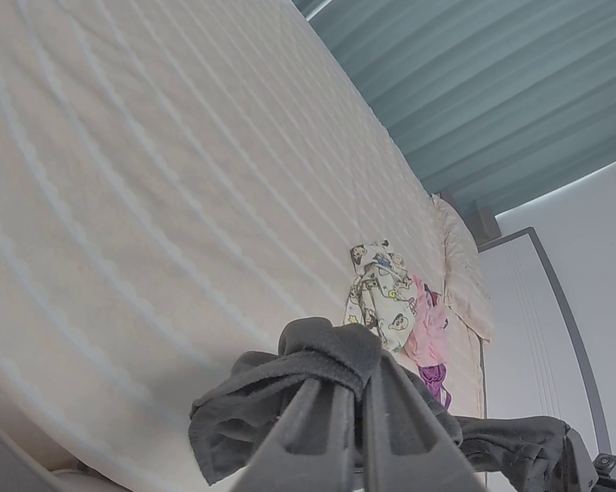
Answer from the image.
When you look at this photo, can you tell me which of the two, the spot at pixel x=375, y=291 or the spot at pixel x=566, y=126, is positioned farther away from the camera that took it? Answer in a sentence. Seen from the camera, of the spot at pixel x=375, y=291 and the spot at pixel x=566, y=126 the further one is the spot at pixel x=566, y=126.
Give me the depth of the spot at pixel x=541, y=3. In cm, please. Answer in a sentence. From the viewpoint of this photo, the spot at pixel x=541, y=3 is 70.0 centimeters away.
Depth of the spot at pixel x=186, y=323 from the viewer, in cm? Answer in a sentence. The z-distance from the camera to the spot at pixel x=186, y=323 is 32.5 centimeters.
